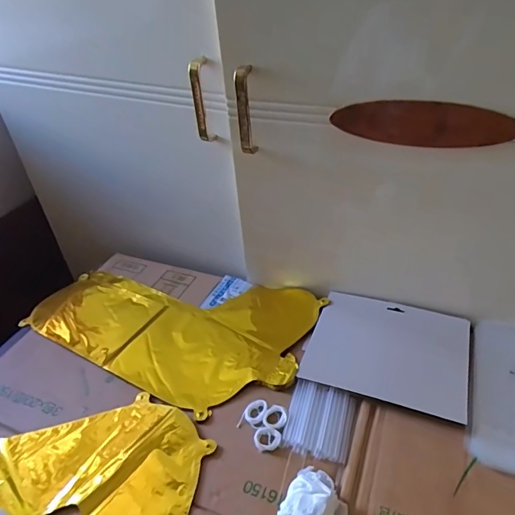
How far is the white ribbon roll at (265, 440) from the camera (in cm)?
46.3
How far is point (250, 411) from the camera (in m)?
0.481
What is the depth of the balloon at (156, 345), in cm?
61.6
